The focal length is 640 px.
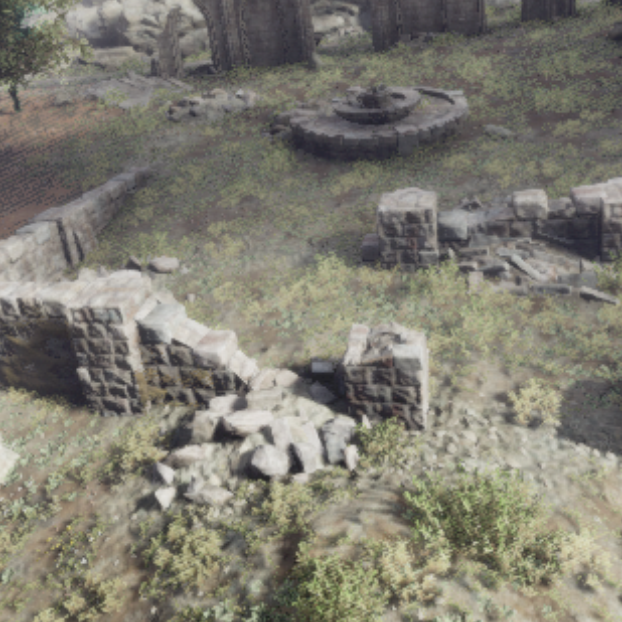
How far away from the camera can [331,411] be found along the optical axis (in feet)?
39.5

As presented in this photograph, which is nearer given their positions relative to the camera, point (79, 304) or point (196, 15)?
point (79, 304)

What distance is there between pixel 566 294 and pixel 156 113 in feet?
67.6

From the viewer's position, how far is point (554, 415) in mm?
11908

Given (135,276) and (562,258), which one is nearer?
(135,276)

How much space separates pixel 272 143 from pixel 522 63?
36.1ft

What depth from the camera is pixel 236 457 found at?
1129 centimetres

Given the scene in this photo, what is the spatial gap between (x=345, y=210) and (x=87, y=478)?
407 inches

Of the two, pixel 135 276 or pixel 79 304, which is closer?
pixel 79 304

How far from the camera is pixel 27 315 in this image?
13.0 m

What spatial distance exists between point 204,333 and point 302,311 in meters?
3.01

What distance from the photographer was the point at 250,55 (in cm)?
3320

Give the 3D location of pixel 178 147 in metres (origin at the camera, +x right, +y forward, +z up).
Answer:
(-5.33, 24.60, 6.54)

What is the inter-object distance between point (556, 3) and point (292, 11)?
1276 centimetres

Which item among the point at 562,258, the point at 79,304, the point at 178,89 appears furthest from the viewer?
the point at 178,89

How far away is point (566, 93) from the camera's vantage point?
859 inches

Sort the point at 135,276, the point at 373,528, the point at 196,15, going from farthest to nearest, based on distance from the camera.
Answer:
1. the point at 196,15
2. the point at 135,276
3. the point at 373,528

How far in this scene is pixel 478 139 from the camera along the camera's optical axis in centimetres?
2090

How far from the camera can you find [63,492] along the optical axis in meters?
11.9

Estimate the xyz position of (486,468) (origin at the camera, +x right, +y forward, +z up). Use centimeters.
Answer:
(239, 1013, -211)

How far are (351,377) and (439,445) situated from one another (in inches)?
68.7

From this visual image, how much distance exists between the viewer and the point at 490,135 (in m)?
21.1

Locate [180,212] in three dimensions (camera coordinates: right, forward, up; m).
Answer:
(-4.23, 20.09, 3.20)
